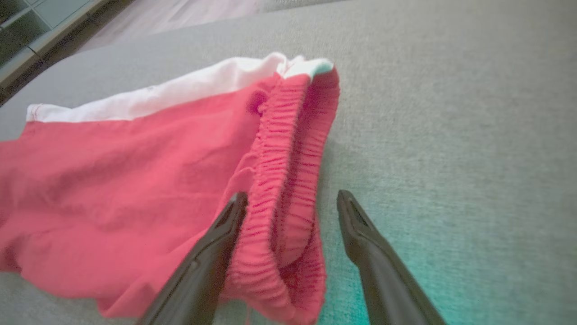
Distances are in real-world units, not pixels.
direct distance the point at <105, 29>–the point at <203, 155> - 2387 millimetres
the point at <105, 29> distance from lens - 1661 millimetres
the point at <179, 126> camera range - 135 millimetres
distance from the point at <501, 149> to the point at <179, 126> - 180 millimetres
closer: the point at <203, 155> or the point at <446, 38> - the point at <203, 155>
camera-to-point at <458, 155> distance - 115 millimetres
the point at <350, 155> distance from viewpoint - 128 millimetres
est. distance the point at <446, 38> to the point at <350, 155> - 134 millimetres
